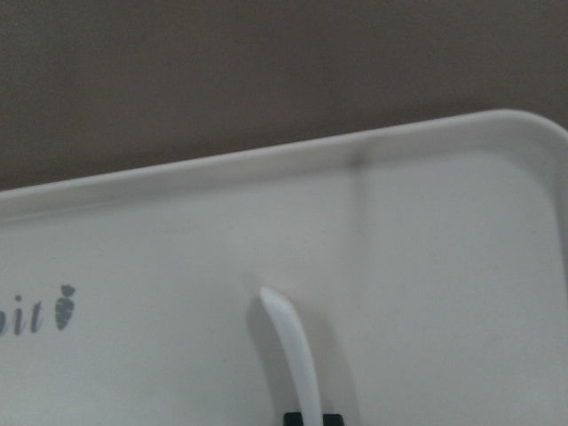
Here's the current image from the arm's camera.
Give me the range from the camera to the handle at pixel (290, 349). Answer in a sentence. The handle at pixel (290, 349) has a depth from the camera of 0.155 m.
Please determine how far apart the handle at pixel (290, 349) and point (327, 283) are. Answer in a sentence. The 3D distance between the handle at pixel (290, 349) and point (327, 283) comes to 0.028 m.
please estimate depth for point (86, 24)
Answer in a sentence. From the viewpoint of this photo, point (86, 24) is 0.155 m away.
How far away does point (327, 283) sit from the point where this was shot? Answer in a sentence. Point (327, 283) appears at a camera distance of 0.156 m.
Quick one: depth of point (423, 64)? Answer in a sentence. The estimated depth of point (423, 64) from the camera is 0.153 m.
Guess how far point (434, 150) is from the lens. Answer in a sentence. From the lens, point (434, 150) is about 0.154 m away.
